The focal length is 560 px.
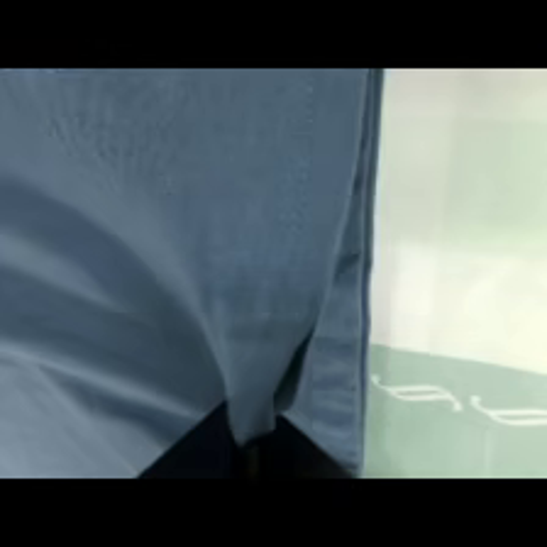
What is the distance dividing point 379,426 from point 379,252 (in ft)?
0.272

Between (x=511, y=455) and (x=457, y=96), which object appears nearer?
(x=457, y=96)

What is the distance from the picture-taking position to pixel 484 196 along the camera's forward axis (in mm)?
167

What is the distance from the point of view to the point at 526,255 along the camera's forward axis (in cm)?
17.1

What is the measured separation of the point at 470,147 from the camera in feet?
0.532

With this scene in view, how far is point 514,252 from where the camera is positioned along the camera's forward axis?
6.79 inches

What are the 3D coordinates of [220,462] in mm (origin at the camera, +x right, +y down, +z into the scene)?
(-4, 40, 142)

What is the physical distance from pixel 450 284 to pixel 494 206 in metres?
0.030

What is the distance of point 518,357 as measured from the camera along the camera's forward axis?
7.54 inches

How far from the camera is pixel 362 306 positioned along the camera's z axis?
206 mm

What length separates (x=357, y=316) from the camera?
8.24 inches

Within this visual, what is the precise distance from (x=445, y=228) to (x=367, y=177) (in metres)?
0.030

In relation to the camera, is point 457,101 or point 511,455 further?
point 511,455

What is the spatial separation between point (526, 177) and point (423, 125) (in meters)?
0.032

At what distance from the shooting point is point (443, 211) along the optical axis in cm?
17.5

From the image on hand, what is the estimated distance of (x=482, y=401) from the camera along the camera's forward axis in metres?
0.208

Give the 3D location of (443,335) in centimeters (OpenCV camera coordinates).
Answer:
(7.3, 1.1, 19.9)

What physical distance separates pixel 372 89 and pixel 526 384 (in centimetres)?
11.4

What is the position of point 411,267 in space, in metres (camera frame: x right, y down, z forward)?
(0.059, -0.012, 0.189)

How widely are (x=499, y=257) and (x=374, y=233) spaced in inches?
1.54
